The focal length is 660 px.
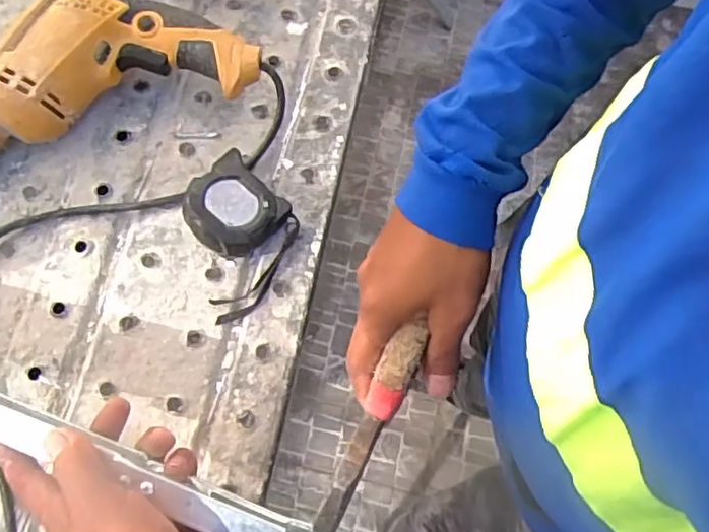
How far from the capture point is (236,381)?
48.2 centimetres

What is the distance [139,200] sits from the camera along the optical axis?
52.2cm

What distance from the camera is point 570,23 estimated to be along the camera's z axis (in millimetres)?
319

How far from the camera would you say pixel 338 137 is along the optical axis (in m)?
0.55

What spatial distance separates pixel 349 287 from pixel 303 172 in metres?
0.93

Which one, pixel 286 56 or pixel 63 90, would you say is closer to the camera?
pixel 63 90

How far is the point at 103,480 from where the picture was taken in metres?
0.33

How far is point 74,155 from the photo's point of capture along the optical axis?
0.53 m

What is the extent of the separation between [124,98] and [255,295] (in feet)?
0.68

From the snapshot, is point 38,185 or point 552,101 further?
point 38,185

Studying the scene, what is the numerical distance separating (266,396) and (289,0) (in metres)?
0.35

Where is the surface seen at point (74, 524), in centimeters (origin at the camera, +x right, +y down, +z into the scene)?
(-13.8, 12.7, 32.3)

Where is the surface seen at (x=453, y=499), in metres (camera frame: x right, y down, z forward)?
(0.181, 0.428, 1.229)

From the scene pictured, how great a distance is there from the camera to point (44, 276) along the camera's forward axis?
0.49 m

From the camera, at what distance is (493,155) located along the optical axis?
13.11 inches

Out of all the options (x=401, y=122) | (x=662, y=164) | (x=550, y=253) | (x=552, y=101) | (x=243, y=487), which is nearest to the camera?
(x=662, y=164)

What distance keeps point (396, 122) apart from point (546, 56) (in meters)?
1.30

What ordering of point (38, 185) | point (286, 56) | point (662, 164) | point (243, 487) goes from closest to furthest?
1. point (662, 164)
2. point (243, 487)
3. point (38, 185)
4. point (286, 56)

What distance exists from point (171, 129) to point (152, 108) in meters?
0.03

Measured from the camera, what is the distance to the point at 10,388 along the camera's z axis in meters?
0.47

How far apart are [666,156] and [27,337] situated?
43.6 cm

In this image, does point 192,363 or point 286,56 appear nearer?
point 192,363

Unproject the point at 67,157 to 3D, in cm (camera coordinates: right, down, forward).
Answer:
(-23.3, -8.8, 53.0)
